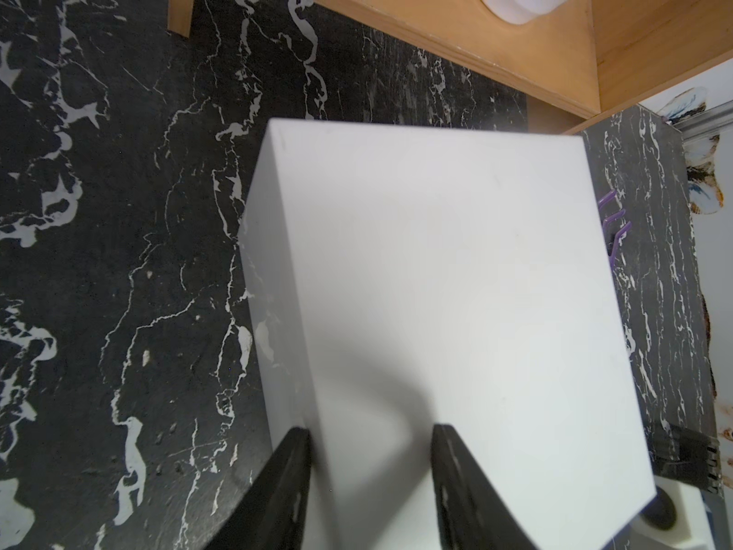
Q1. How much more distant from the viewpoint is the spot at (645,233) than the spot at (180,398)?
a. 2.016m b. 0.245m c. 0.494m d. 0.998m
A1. b

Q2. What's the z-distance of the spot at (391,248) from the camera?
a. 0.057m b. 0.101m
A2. b

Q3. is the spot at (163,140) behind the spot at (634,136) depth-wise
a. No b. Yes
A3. a

